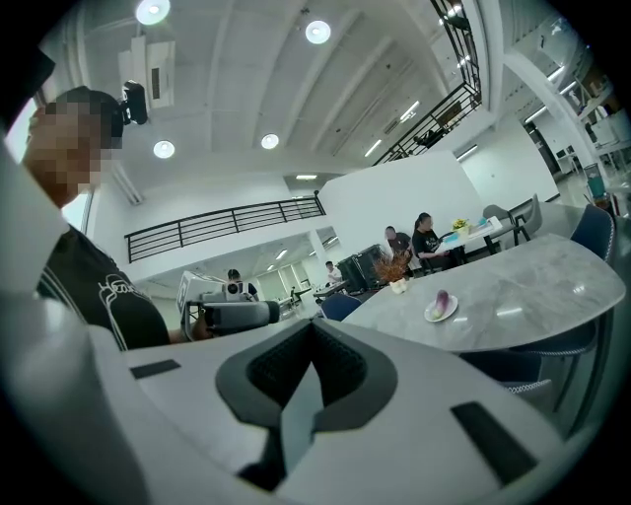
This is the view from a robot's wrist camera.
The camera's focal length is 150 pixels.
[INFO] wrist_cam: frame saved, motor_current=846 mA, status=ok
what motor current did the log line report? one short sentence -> The log reported a motor current of 846 mA.
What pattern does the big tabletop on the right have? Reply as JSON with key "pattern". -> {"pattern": "marbled"}
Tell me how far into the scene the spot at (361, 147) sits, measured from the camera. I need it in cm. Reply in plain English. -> The spot at (361, 147) sits about 720 centimeters away.
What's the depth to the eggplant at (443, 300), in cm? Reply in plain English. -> Approximately 46 centimeters.
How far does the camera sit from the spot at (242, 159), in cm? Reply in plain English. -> I'd estimate 492 centimeters.
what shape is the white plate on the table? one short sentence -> The white plate is round.
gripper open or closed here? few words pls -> Closed, tips together
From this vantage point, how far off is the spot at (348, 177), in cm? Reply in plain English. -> 436 centimeters.
